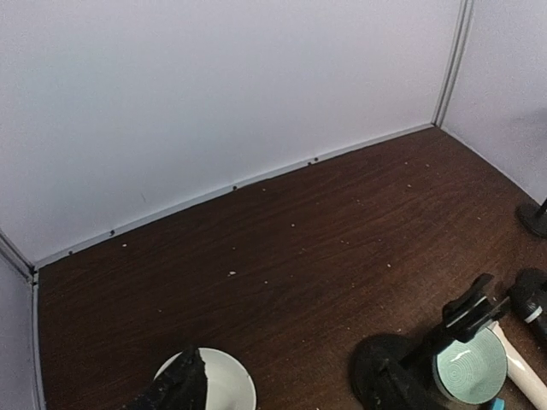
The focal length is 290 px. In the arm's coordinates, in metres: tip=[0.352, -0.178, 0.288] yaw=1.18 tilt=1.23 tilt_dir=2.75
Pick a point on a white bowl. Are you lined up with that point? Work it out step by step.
White bowl: pixel (231, 386)
Where the gripper would land if it went straight down: below the image
Error right in the image ≈ -0.060 m
Error up in the image ≈ 0.038 m
Image right, in the arm's axes = (cos(yaw), sin(yaw)) = (cos(1.18), sin(1.18)) = (0.381, 0.925)
Image up, in the arm's axes = (-sin(yaw), cos(yaw)) = (-0.925, 0.381)
Move = error right × image right + error up × image up = -0.060 × (0.381, 0.925) + 0.038 × (-0.925, 0.381) = (-0.058, -0.041) m
Goal = tip + move = (0.352, -0.178) + (-0.058, -0.041) = (0.294, -0.219) m
Distance to move = √((-0.058)² + (-0.041)²) = 0.071 m
Lined up (within 0.02 m)? 0.071 ≥ 0.02, so no
